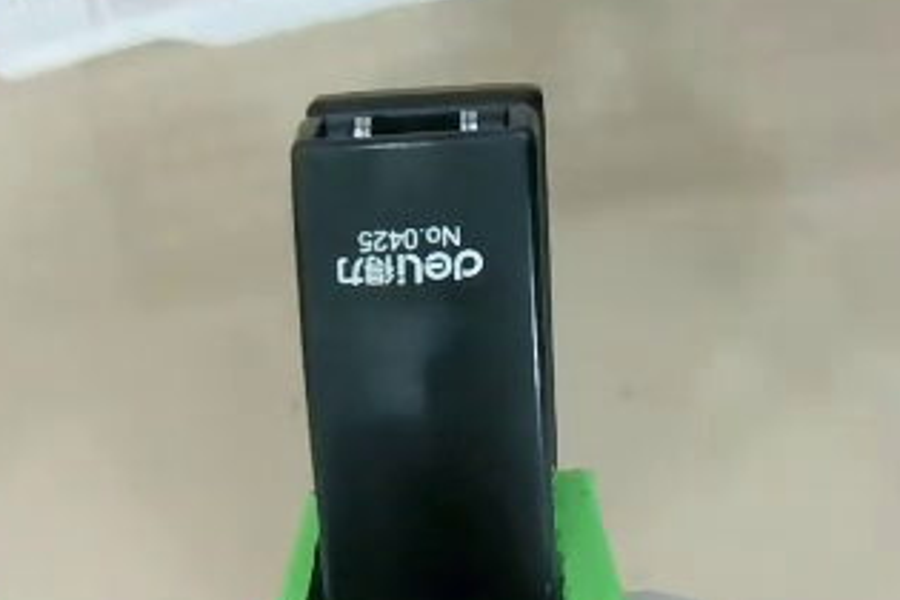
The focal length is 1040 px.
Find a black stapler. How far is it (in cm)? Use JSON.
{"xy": [430, 447], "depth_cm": 11.0}
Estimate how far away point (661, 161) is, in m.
0.370
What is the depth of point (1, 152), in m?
0.344
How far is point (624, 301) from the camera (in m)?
0.381
